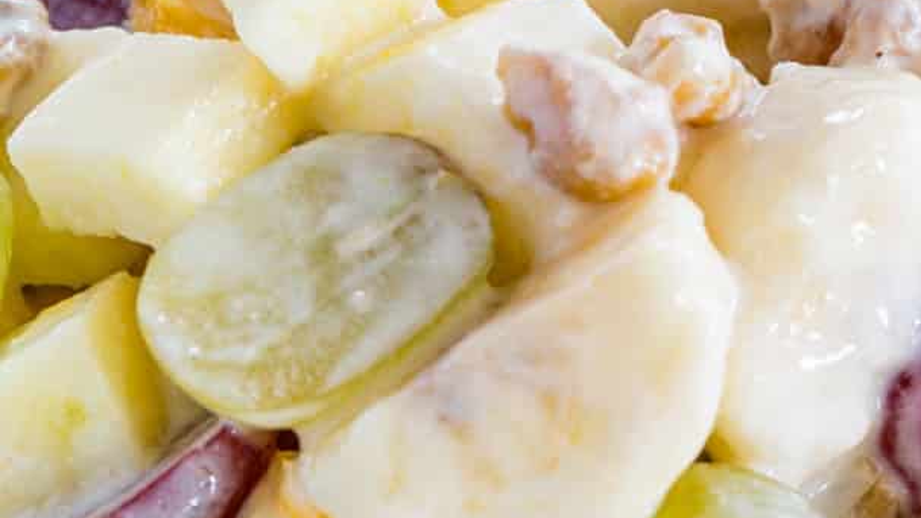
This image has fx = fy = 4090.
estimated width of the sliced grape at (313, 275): 1.6 centimeters.
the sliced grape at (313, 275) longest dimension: 2.4 centimeters.
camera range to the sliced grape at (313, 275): 27.1 centimeters.
